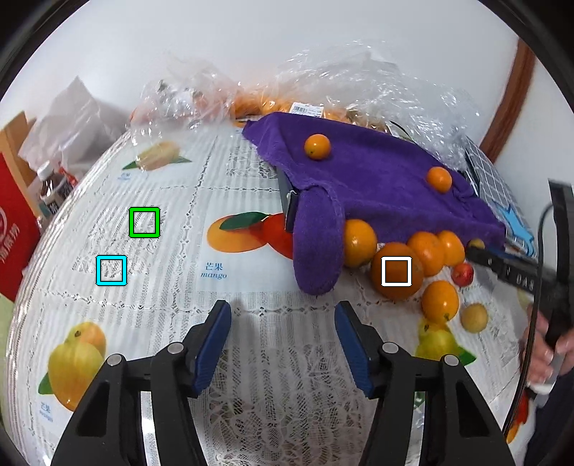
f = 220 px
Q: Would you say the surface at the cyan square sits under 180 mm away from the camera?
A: yes
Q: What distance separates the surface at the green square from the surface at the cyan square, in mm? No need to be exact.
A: 50 mm
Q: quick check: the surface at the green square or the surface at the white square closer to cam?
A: the surface at the white square
